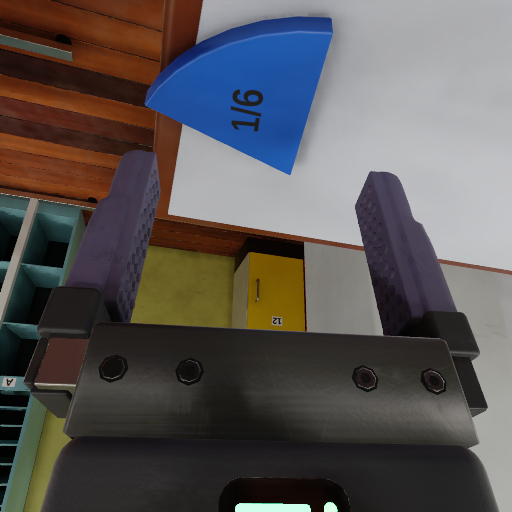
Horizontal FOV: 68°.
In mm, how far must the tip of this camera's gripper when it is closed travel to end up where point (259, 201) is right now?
93

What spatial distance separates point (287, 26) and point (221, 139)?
0.180 ft

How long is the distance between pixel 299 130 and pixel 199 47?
0.166 ft

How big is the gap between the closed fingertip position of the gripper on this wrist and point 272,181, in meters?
0.08

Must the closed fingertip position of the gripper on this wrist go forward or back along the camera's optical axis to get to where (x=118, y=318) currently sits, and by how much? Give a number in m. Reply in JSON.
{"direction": "back", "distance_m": 0.037}

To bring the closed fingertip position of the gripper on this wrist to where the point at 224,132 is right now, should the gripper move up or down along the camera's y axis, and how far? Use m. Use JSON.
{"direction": "up", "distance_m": 0.026}

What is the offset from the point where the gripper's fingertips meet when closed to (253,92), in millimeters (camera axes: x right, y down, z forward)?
(-3, -35, 11)

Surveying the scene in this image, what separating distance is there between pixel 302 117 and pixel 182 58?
0.164ft

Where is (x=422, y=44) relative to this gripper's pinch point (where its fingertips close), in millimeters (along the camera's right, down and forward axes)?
(55, -47, 1)

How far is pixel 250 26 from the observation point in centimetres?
12.2

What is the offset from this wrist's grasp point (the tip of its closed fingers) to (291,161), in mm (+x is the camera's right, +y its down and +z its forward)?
(14, -18, 47)

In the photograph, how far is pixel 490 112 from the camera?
15.6cm

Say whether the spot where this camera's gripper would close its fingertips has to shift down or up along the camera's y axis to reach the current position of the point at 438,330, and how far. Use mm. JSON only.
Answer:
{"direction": "down", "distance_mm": 43}

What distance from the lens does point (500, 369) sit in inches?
18.30

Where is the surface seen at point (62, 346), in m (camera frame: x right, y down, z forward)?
(-0.038, 0.018, 0.074)

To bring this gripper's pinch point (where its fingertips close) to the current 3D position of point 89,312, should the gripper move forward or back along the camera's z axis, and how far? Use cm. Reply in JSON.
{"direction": "back", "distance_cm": 4.9}

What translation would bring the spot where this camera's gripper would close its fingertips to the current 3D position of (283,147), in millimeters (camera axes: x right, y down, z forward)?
(10, -22, 38)

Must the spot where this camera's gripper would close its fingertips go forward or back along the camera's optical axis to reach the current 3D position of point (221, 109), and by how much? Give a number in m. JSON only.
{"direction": "forward", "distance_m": 0.019}

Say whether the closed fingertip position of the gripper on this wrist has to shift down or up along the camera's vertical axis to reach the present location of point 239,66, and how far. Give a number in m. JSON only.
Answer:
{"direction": "up", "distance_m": 0.040}

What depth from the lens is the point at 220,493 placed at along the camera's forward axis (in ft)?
0.18
